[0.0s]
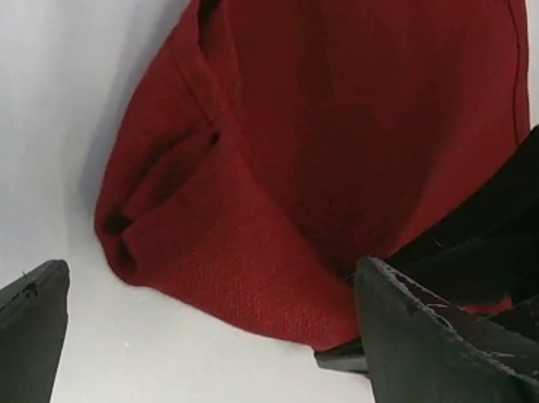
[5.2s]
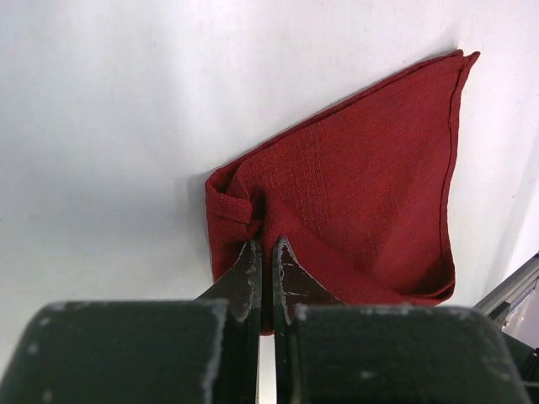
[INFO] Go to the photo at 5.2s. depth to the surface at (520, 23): 26.2 cm
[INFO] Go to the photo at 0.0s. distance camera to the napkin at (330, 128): 23.9 cm
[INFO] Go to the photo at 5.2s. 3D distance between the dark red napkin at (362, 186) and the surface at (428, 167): 7.3 cm
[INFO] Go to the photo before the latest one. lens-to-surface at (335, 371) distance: 26.1 cm
